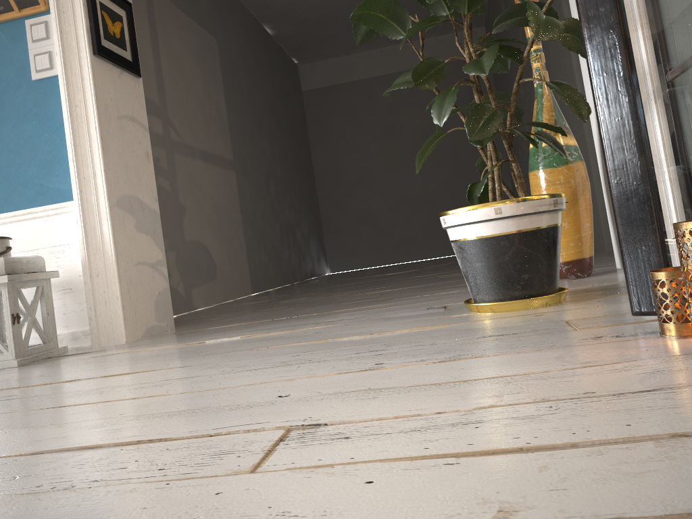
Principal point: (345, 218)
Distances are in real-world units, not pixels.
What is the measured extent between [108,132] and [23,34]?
560mm

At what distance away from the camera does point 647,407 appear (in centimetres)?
65

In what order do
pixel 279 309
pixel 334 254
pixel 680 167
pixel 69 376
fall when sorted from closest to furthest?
pixel 680 167 < pixel 69 376 < pixel 279 309 < pixel 334 254

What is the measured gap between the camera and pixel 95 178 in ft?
7.86

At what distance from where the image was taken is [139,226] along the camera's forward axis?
259 centimetres

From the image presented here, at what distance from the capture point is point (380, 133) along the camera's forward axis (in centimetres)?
830

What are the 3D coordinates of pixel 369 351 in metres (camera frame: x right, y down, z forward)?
(0.05, 0.29, 1.30)

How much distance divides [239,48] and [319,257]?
308 centimetres

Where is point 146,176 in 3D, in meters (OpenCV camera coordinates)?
(-0.91, -0.19, 2.72)

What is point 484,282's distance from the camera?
1639 mm

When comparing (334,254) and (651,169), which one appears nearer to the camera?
(651,169)

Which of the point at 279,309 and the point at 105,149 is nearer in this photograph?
the point at 105,149

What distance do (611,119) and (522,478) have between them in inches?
33.9

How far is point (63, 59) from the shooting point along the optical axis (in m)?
2.41

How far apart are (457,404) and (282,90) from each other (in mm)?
6930

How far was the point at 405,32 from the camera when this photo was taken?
5.97 ft

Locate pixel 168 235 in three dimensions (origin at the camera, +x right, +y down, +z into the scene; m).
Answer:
(-1.13, 0.11, 3.80)

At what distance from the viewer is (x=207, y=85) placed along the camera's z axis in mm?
4899

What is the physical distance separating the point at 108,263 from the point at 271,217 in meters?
3.70

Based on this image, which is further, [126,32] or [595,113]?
[126,32]

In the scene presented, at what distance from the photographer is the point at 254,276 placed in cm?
528

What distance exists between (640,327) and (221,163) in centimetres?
419

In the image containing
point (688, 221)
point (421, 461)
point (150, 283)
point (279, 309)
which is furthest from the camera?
point (279, 309)
